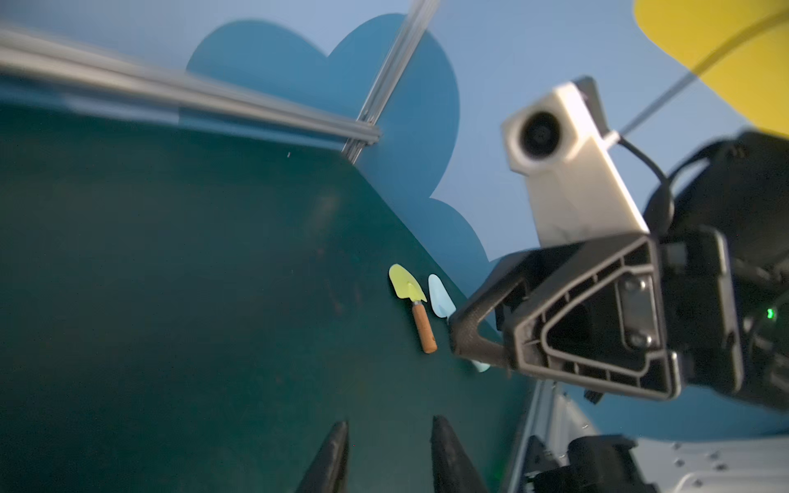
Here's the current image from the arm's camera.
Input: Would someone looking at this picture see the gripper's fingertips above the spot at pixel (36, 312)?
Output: no
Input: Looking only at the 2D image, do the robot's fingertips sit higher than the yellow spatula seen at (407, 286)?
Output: no
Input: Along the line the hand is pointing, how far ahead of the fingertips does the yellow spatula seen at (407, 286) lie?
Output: 15.4 inches
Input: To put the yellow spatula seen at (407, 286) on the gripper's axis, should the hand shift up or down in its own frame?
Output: down
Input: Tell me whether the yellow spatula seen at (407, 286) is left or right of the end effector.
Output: right
